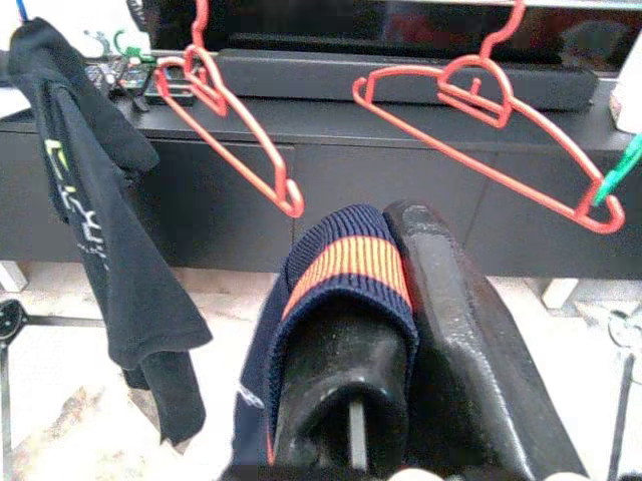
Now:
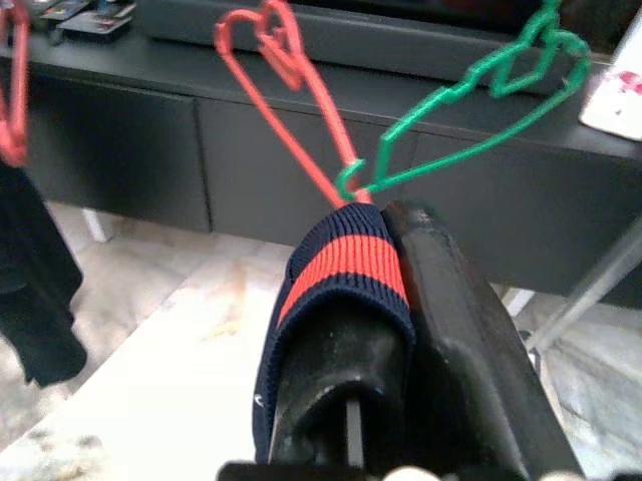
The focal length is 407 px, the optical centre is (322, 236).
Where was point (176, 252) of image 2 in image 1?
[234, 297]
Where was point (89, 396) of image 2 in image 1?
[201, 453]
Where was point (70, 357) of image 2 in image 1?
[195, 413]
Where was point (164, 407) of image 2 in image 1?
hidden
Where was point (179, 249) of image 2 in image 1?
[236, 294]
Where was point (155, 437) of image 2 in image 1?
out of view
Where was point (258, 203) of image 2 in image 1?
hidden
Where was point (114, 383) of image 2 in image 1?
[222, 435]
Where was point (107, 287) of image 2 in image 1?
hidden
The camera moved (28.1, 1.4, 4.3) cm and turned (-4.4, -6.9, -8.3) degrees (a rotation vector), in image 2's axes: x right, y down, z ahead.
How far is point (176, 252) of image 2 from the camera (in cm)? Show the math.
Same point in image 1: (234, 297)
Lens distortion: small
With the camera's turn undone = (234, 297) rotated by (4.4, 6.9, 8.3) degrees = (279, 255)
Shift in x = 279 − 176 = 103 px
Pixels from centre = 279 − 322 = -43 px
Depth = (focal length × move right − pixels from centre × move ahead) ÷ shift = (407 × 28.1 − (-43) × 4.3) ÷ 103 = (11436.7 − (-184.9)) ÷ 103 = 11621.6 ÷ 103 = 112.8 cm
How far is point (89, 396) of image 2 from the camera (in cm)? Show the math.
Same point in image 1: (201, 453)
Lens distortion: small
With the camera's turn undone = (201, 453) rotated by (4.4, 6.9, 8.3) degrees = (230, 394)
Shift in x = 230 − 89 = 141 px
Pixels from centre = 230 − 322 = -92 px
Depth = (focal length × move right − pixels from centre × move ahead) ÷ shift = (407 × 28.1 − (-92) × 4.3) ÷ 141 = (11436.7 − (-395.6)) ÷ 141 = 11832.3 ÷ 141 = 83.9 cm
